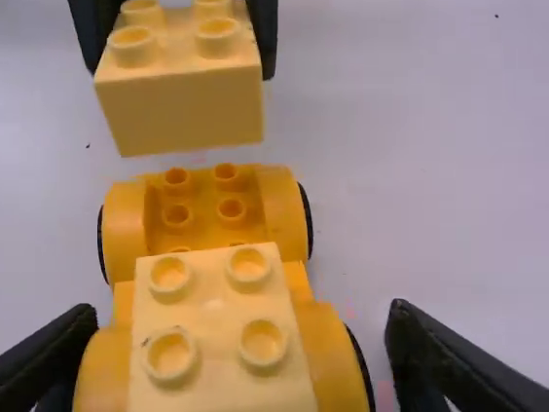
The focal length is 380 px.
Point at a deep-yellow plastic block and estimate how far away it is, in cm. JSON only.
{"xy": [177, 75], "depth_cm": 7.0}
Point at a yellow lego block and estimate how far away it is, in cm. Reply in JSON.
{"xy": [228, 205], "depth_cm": 11.0}
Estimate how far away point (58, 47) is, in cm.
24.8
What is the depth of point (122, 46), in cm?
7.0
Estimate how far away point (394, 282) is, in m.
0.121
